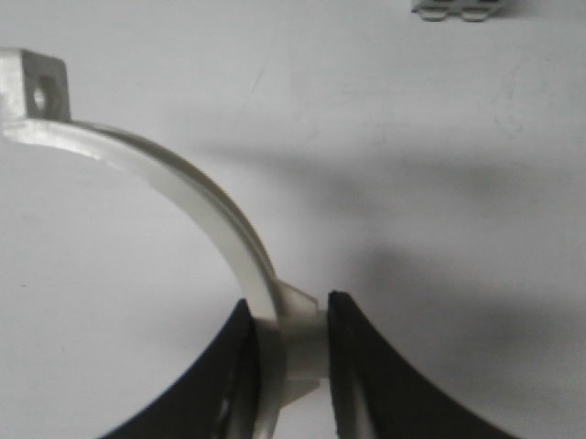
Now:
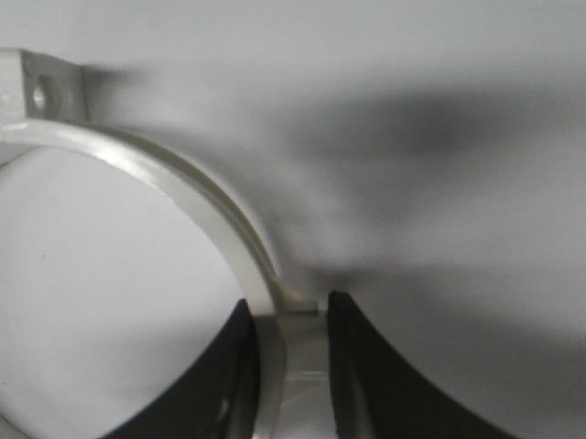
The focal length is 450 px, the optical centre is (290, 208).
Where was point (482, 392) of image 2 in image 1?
[139, 352]
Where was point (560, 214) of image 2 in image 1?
[193, 240]
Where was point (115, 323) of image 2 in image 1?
out of view
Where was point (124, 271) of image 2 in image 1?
out of view
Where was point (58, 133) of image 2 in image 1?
moved
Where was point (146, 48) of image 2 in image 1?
out of view
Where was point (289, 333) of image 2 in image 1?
moved
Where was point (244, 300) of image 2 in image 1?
on the gripper
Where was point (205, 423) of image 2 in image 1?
on the gripper
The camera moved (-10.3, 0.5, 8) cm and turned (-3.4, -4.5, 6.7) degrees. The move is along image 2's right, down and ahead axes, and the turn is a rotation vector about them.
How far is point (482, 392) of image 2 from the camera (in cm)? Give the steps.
Match in image 1: (139, 352)
Lens distortion: small
Corrected for the turn = (139, 352) rotated by (3.4, 4.5, -6.7) degrees = (195, 334)
Shift in x = 195 - 482 = -287 px
Pixels from centre = 195 - 290 = -95 px
Depth = (focal length × move right - pixels from centre × move ahead) / shift = (450 × (-10.3) - (-95) × 8) / (-287) = (-4635 - (-760)) / (-287) = -3875 / (-287) = 13.5 cm
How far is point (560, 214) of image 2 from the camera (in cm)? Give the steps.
Match in image 1: (193, 240)
Lens distortion: small
Corrected for the turn = (193, 240) rotated by (3.4, 4.5, -6.7) degrees = (232, 222)
Shift in x = 232 - 560 = -328 px
Pixels from centre = 232 - 290 = -58 px
Depth = (focal length × move right - pixels from centre × move ahead) / shift = (450 × (-10.3) - (-58) × 8) / (-328) = (-4635 - (-464)) / (-328) = -4171 / (-328) = 12.7 cm
